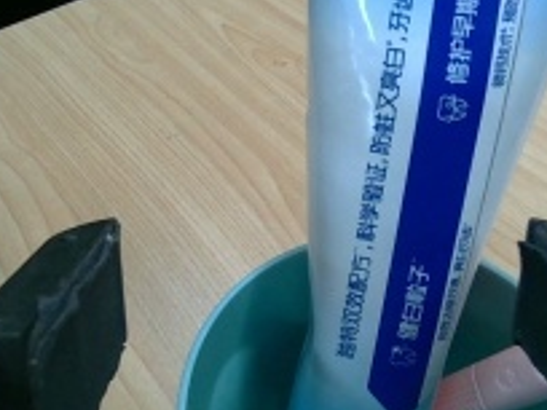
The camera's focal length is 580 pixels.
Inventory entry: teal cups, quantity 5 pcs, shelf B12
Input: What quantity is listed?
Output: The listed quantity is 5 pcs.
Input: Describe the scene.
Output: A white and blue tube with Chinese writing stands in a teal cup, next to a pink object. The cup is on a surface with a light wood grain. Dark gripper fingers show at the left and right edges.
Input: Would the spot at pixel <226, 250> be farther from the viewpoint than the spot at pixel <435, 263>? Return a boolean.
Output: True
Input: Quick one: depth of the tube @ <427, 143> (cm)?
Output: 10.0
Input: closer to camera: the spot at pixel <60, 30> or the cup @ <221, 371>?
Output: cup @ <221, 371>
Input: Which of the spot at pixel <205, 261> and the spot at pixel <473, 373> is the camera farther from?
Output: spot at pixel <205, 261>
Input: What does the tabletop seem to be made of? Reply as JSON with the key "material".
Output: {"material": "wood"}
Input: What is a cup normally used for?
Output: Holding drinks or small items
